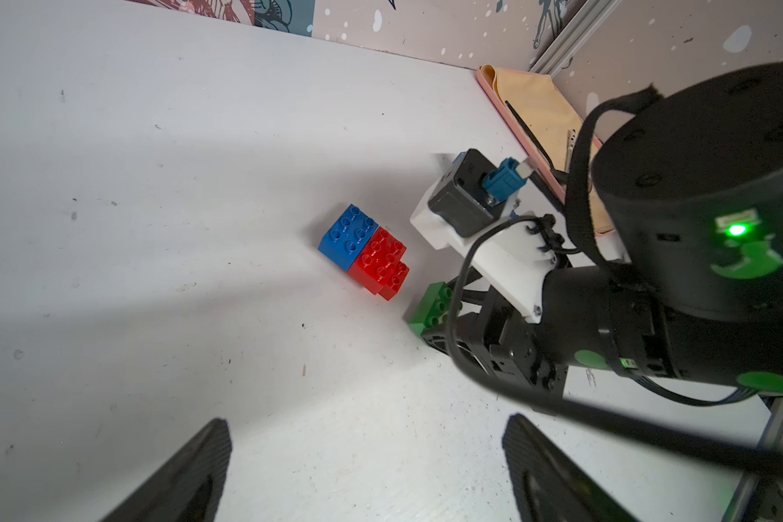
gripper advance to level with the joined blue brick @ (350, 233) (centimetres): 18.5
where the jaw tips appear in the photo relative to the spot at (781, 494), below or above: above
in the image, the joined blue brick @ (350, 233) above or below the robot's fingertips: above
